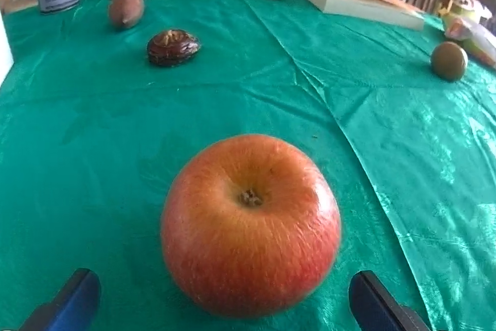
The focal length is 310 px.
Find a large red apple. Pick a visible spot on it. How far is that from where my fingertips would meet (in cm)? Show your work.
Where the fingertips would meet: at (222, 264), depth ~ 13.1 cm
Large red apple: at (250, 232), depth ~ 8.8 cm
Forward = object depth - fingertip depth = 8.8 - 13.1 = -4.3 cm
Right of the fingertips ~ 0.8 cm
Down from the fingertips ~ -2.1 cm
Total distance = sqrt(forward**2 + right**2 + down**2) = sqrt((-4.3)**2 + 0.8**2 + (-2.1)**2) = 4.9 cm
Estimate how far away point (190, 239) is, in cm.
9.1
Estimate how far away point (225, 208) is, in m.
0.093
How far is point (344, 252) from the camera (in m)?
0.143
